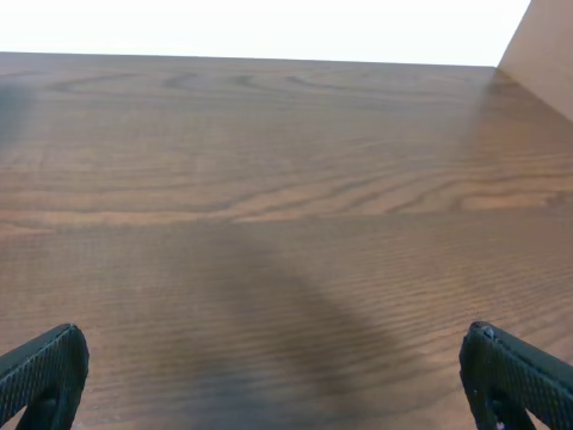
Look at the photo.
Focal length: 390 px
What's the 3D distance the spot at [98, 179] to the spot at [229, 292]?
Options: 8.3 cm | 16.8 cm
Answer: 16.8 cm
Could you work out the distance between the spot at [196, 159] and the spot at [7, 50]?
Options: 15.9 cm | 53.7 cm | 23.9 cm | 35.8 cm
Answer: 35.8 cm
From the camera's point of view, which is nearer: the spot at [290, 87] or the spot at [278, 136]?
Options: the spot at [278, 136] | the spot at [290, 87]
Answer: the spot at [278, 136]
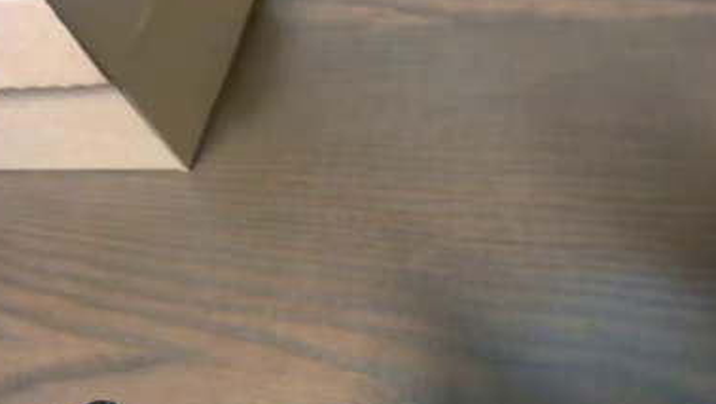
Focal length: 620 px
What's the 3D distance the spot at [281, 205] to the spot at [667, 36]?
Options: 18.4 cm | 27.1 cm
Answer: 18.4 cm
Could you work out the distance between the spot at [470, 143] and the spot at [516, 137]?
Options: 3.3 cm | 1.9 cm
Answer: 1.9 cm
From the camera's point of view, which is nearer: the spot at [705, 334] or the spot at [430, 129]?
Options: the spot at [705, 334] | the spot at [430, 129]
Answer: the spot at [705, 334]
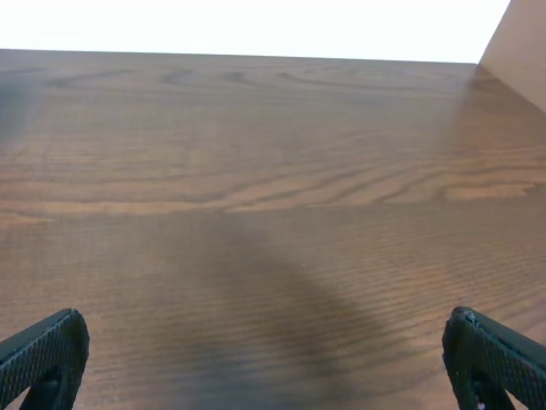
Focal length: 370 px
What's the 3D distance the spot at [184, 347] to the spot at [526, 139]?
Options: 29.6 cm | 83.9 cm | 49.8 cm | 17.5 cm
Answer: 49.8 cm
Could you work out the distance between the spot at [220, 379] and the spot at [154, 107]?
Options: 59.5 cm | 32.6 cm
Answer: 32.6 cm
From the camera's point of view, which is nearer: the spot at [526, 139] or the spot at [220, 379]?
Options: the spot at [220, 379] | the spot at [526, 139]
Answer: the spot at [220, 379]
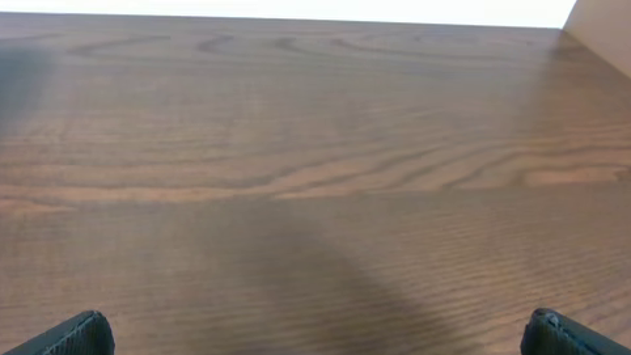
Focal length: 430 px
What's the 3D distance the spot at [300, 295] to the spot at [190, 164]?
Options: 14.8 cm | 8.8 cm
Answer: 14.8 cm
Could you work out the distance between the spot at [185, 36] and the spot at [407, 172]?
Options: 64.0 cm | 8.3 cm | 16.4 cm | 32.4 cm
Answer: 32.4 cm
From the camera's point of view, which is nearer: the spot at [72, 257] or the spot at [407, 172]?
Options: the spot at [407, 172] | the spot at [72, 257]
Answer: the spot at [72, 257]
